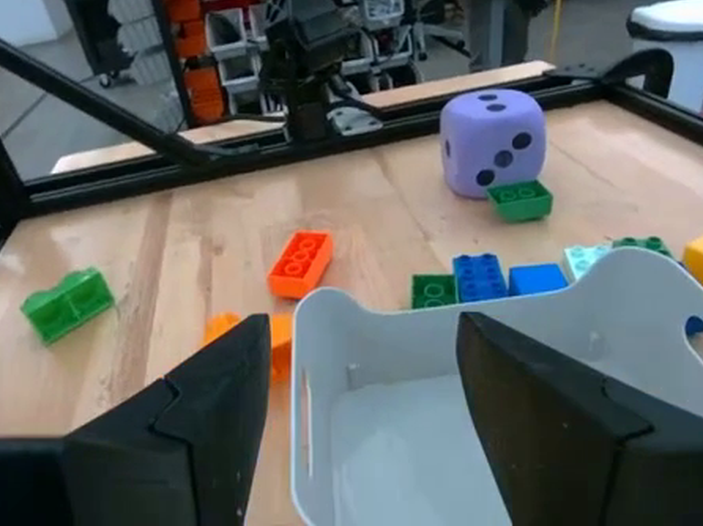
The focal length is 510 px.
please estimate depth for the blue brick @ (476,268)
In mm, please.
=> That's 364 millimeters.
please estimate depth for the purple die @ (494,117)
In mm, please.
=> That's 439 millimeters.
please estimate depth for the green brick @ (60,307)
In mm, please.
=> That's 402 millimeters.
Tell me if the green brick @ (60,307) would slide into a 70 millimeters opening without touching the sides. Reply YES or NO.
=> YES
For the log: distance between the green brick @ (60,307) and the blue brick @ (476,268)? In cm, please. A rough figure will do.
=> Close to 32 centimeters.
